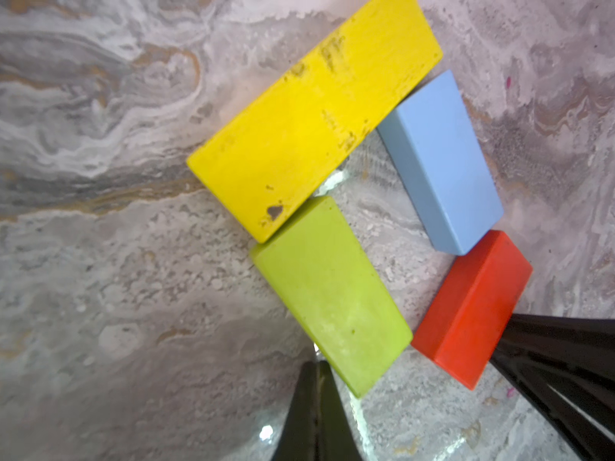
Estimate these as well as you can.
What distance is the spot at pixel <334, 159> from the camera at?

Somewhere near 7.9 cm.

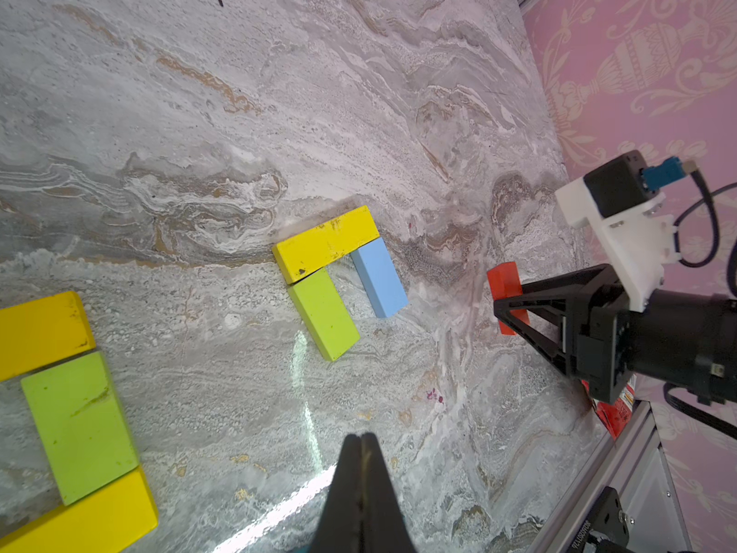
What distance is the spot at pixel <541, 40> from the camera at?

Somewhere near 57.4 cm.

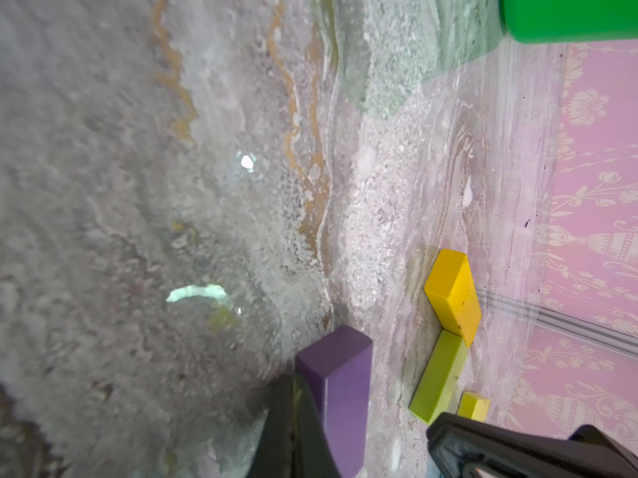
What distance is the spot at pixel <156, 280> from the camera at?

Somewhere near 5.8 cm.

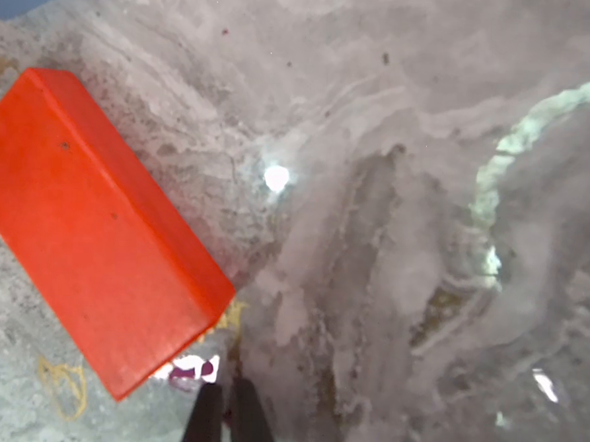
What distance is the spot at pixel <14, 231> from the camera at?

Somewhere near 8.6 cm.

